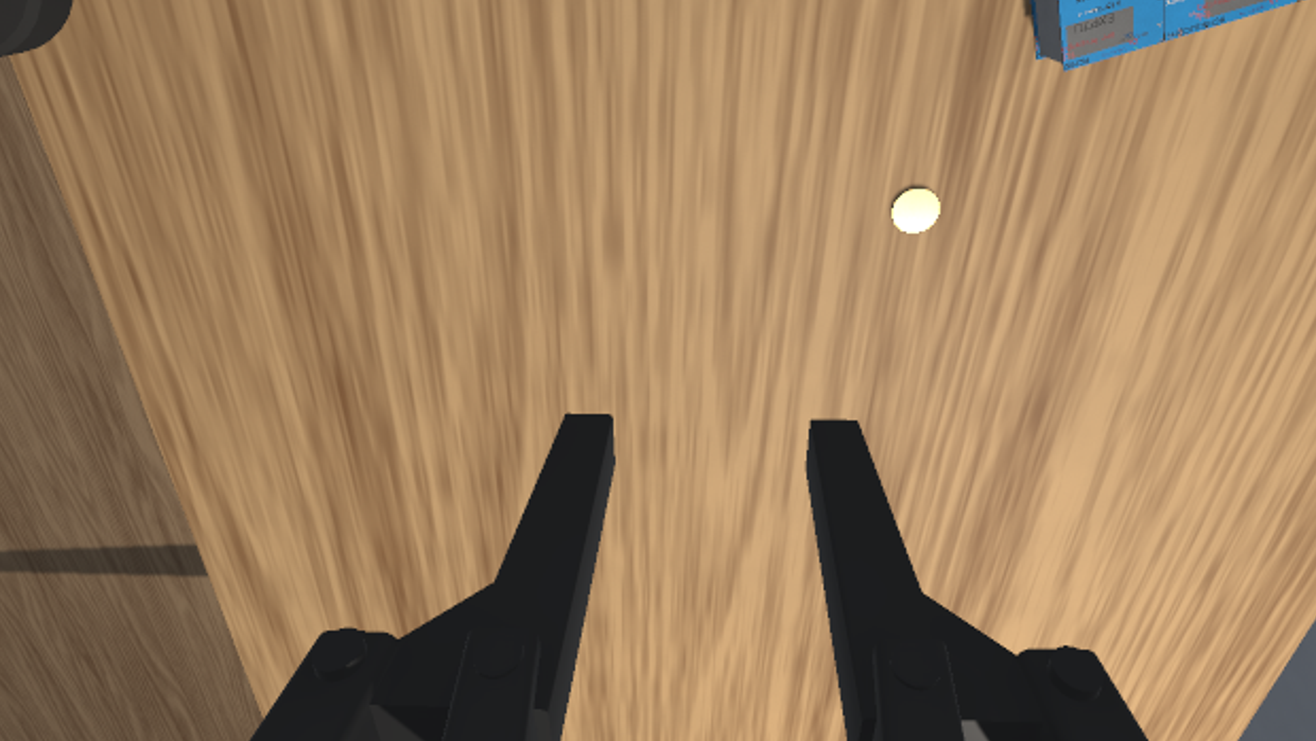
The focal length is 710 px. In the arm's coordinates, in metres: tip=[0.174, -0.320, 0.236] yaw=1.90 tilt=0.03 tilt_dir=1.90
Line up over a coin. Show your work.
Coin: pixel (915, 209)
Where the gripper would land: (702, 87)
Error right in the image: about 0.107 m
Error up in the image: about -0.058 m
Image right, in the arm's axes = (cos(yaw), sin(yaw)) = (cos(1.90), sin(1.90)) = (-0.323, 0.946)
Image up, in the arm's axes = (-sin(yaw), cos(yaw)) = (-0.946, -0.323)
Move = error right * image right + error up * image up = 0.107 * (-0.323, 0.946) + (-0.058) * (-0.946, -0.323) = (0.020, 0.120) m
Goal = tip + move = (0.174, -0.320) + (0.020, 0.120) = (0.194, -0.200) m
Length of the move = sqrt(0.020^2 + 0.120^2) = 0.122 m
Lined up already (within 0.02 m)? 0.122 >= 0.02, so no
